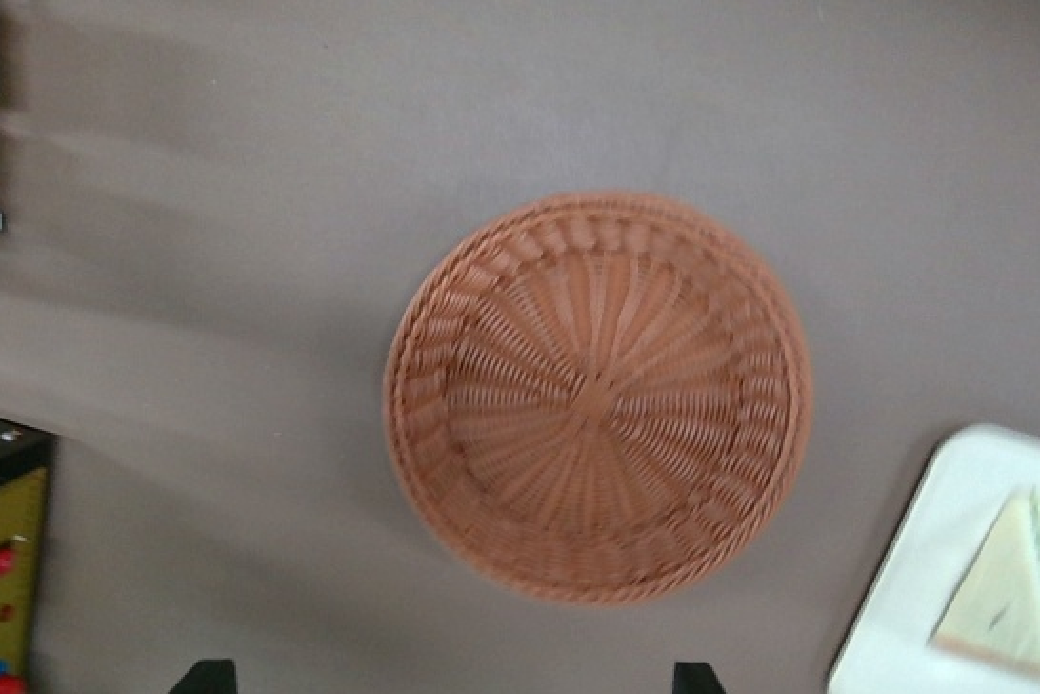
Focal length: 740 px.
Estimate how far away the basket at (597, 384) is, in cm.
50.3
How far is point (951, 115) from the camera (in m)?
0.50
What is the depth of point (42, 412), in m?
0.58
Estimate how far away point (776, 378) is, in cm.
50.7
